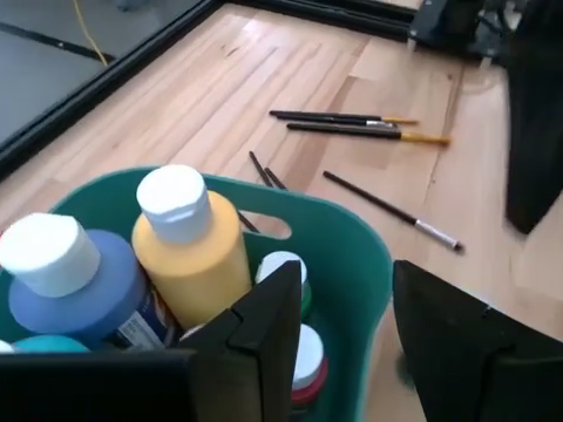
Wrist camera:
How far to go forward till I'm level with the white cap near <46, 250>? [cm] 2.5 centimetres
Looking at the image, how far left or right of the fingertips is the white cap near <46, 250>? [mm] Left 106 millimetres
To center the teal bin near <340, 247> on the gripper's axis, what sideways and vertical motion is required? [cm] Right 0.5 centimetres, then down 3.9 centimetres
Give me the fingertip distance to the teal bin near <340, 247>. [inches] 4.5 inches
